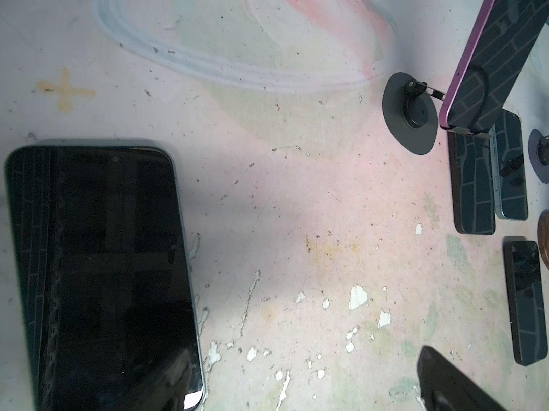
- Please report the distance between the lens and the dark phone at (99, 277).
A: 5.6 centimeters
B: 12.1 centimeters
- B: 12.1 centimeters
- Is the dark phone at (99, 277) to your left, gripper-wise?
A: No
B: Yes
- B: Yes
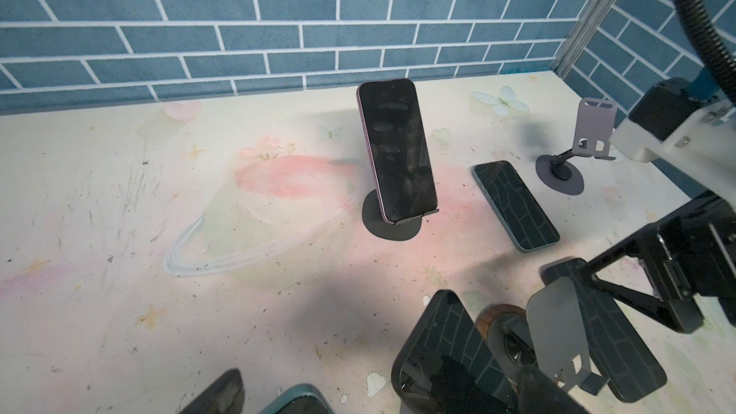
- Please report the distance between the lens and the purple-edged phone at (397, 157).
A: 149.0 centimeters
B: 31.3 centimeters
C: 68.3 centimeters
- B: 31.3 centimeters
- Is the dark phone at (447, 356) to your left, gripper-wise?
A: No
B: Yes
- A: No
